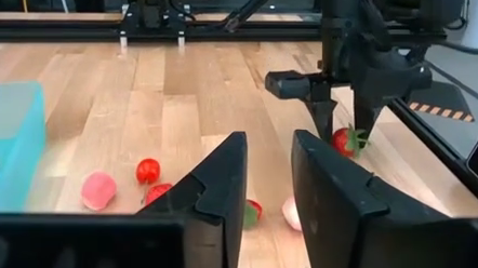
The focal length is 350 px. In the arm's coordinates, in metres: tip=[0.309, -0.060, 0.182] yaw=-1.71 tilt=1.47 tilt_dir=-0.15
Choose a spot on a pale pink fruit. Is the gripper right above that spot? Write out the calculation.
Pale pink fruit: at (100, 187)
Spot straight below the gripper: below the picture
Error right in the picture ~ -0.126 m
Error up in the picture ~ 0.154 m
Picture right, in the arm's axes = (cos(yaw), sin(yaw)) = (cos(-1.71), sin(-1.71)) = (-0.139, -0.990)
Picture up, in the arm's axes = (-sin(yaw), cos(yaw)) = (0.990, -0.139)
Move = error right * picture right + error up * picture up = -0.126 * (-0.139, -0.990) + 0.154 * (0.990, -0.139) = (0.170, 0.103) m
Goal = tip + move = (0.309, -0.060) + (0.170, 0.103) = (0.479, 0.043) m
Length of the move = sqrt(0.170**2 + 0.103**2) = 0.199 m
Lined up (within 0.02 m)? 0.199 >= 0.02, so no
